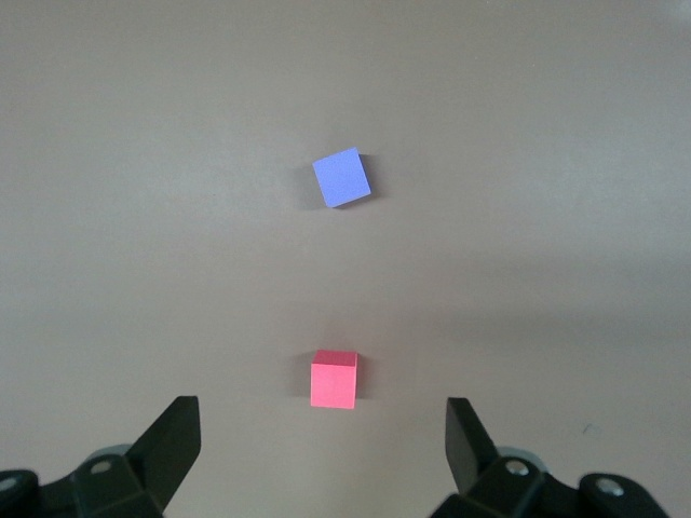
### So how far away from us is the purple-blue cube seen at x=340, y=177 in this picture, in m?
Estimated at 0.540 metres.

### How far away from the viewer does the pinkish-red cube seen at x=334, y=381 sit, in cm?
About 57.5 centimetres from the camera.

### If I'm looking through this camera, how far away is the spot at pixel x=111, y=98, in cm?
59.9 centimetres from the camera.

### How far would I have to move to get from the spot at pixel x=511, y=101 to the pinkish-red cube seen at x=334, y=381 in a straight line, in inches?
About 17.9 inches.

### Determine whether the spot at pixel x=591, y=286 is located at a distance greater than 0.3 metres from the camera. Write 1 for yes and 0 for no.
1

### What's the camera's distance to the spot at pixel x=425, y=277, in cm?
I'd estimate 60.8 centimetres.

